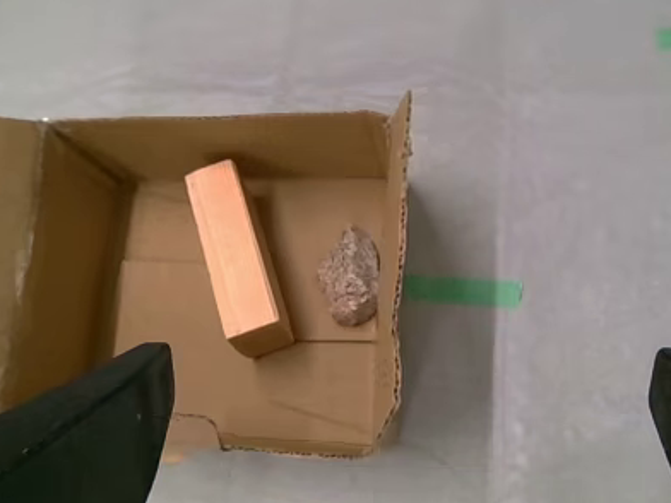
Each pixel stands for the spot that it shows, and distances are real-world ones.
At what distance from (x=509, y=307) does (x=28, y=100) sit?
17.56 inches

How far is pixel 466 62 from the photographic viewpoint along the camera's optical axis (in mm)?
523

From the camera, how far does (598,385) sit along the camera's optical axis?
1.456 feet

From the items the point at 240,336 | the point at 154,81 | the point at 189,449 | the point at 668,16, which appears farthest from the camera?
the point at 154,81

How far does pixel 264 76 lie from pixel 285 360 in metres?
0.237

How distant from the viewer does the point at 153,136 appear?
0.458m

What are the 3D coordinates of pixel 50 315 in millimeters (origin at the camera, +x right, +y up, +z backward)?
(-192, -44, -452)

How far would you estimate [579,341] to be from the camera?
0.454 metres

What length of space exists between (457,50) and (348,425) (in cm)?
30.3

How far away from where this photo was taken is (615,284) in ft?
1.508

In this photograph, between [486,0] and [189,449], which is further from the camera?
[486,0]

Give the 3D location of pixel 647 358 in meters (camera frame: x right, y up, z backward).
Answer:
(0.213, -0.073, -0.443)

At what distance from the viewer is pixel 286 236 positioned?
0.502 metres

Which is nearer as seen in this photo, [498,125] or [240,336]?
[240,336]

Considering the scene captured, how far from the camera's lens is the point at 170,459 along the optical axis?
1.229 feet

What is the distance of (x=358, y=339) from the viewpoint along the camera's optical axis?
46.9 centimetres

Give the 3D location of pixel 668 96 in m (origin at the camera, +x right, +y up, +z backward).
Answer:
(0.250, 0.116, -0.488)

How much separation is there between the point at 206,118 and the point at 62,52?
0.248 metres

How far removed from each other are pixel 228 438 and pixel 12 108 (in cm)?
35.5

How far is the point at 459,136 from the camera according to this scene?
508mm

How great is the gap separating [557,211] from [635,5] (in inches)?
7.18

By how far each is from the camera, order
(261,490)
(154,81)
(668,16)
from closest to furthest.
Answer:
(261,490) → (668,16) → (154,81)

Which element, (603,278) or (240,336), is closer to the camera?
(240,336)
